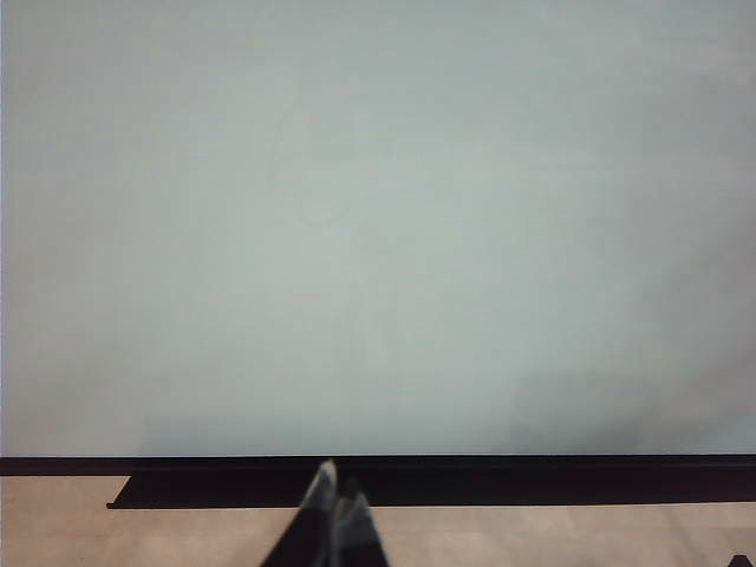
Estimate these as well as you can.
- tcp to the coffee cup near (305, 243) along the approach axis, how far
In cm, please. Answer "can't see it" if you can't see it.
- can't see it
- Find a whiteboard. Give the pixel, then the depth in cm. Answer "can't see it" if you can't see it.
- (378, 236), 41.2cm
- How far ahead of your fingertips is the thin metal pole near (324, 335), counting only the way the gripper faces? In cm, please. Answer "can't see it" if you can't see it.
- can't see it
